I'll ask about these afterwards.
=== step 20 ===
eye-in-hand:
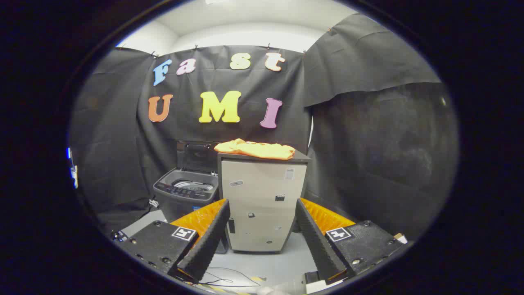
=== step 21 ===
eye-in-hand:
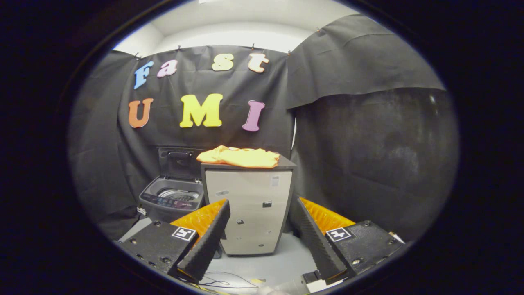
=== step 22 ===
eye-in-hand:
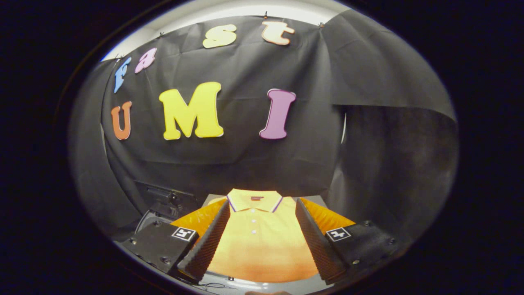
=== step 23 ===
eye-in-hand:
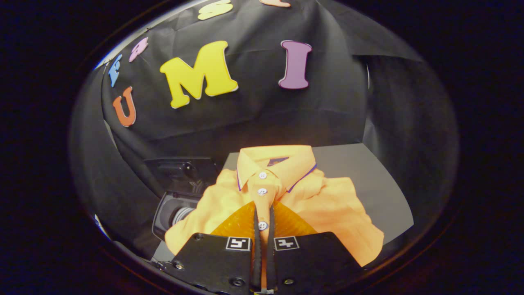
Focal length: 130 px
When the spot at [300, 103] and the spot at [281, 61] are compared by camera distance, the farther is the spot at [300, 103].
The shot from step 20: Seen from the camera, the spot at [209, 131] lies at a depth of 1040 mm.
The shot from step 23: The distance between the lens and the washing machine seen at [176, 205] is 435 mm.
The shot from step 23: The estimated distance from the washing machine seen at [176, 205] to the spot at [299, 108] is 746 mm.
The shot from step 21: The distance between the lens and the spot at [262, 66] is 995 mm.
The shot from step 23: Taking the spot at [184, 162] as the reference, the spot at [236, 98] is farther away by 157 mm.
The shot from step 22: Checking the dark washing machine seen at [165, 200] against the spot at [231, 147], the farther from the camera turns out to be the spot at [231, 147].
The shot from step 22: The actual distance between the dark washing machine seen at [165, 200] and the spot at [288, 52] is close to 946 mm.
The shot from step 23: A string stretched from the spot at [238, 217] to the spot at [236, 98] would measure 529 mm.
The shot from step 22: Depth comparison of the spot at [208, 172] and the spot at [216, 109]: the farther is the spot at [208, 172].
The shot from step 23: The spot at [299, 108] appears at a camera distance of 539 mm.
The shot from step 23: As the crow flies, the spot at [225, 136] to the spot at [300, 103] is 393 mm.
